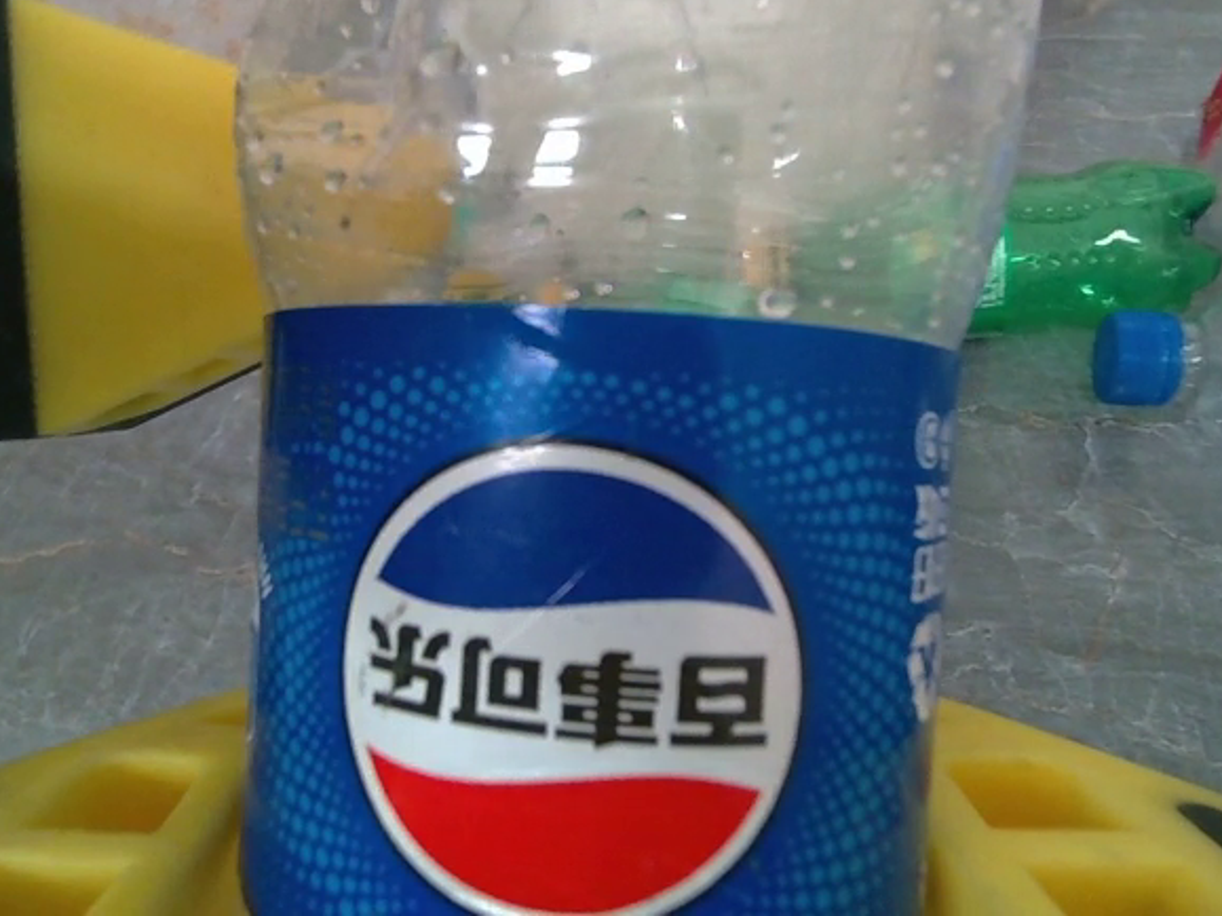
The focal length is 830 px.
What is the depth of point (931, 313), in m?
0.065
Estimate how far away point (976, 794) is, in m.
0.070
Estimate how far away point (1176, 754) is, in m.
0.230
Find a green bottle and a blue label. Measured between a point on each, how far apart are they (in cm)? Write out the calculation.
Green bottle: at (1098, 241), depth: about 28.5 cm
Blue label: at (600, 621), depth: about 4.8 cm
Difference across the image: about 19.5 cm
Depth difference = 28.5 - 4.8 = 23.7 cm
Total distance = sqrt(difference across the image^2 + depth difference^2) = sqrt(19.5^2 + 23.7^2) = 30.7 cm
